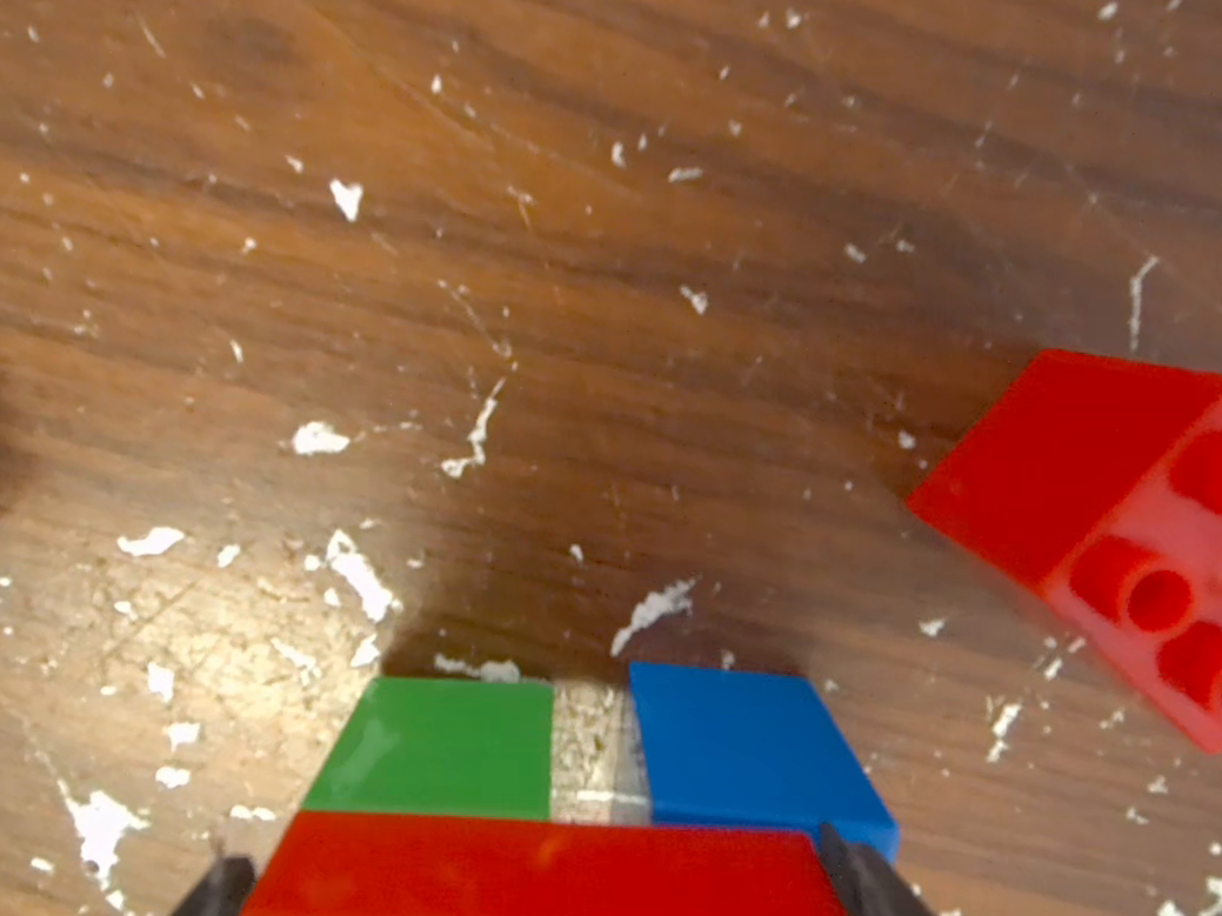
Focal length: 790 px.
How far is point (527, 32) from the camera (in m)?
0.118
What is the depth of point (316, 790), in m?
0.100
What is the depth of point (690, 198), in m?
0.122
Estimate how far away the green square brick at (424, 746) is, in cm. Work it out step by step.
Real size ≈ 3.0 cm
Edge pixels: (335, 743), (550, 751)
Size in pixels = √((550 − 335)² + (751 − 743)²) = 215 px
Distance = focal length × real size / size in pixels = 790 × 3.0 / 215 = 11.0 cm
